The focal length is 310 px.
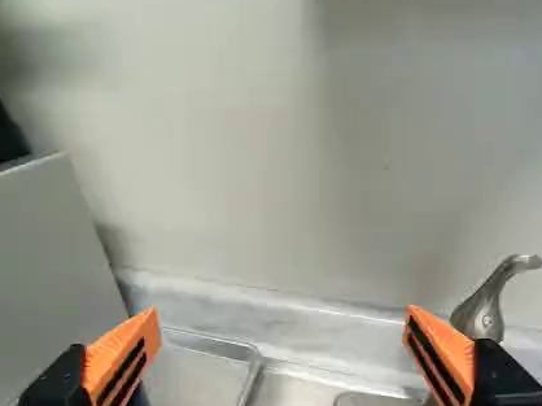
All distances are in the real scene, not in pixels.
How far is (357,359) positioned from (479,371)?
0.383 meters

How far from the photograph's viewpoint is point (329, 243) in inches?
16.43

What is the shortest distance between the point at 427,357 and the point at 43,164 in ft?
1.377

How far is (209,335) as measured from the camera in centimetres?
48.8

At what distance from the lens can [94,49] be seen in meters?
0.407

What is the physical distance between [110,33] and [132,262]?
1.120 feet

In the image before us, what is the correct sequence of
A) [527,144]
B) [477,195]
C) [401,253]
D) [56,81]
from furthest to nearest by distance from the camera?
1. [56,81]
2. [401,253]
3. [477,195]
4. [527,144]

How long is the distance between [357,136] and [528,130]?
6.48 inches

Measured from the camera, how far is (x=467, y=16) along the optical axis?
11.48 inches

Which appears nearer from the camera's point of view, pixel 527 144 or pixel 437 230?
pixel 527 144

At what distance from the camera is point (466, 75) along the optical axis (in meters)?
0.307

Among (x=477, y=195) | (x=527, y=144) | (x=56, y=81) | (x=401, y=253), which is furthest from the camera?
(x=56, y=81)

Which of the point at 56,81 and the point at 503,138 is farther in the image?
the point at 56,81

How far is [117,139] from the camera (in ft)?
1.470

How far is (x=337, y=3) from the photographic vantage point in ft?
1.038

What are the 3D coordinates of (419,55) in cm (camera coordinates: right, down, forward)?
(14.2, -14.0, 31.2)

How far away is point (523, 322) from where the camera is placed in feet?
1.254

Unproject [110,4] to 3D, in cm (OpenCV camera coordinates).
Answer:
(-17.9, -22.0, 37.9)

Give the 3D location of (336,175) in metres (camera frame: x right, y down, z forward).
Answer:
(0.079, -0.031, 0.380)

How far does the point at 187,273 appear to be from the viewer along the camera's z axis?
0.515 m

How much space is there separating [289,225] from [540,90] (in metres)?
0.293

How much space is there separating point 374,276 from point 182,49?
1.208ft
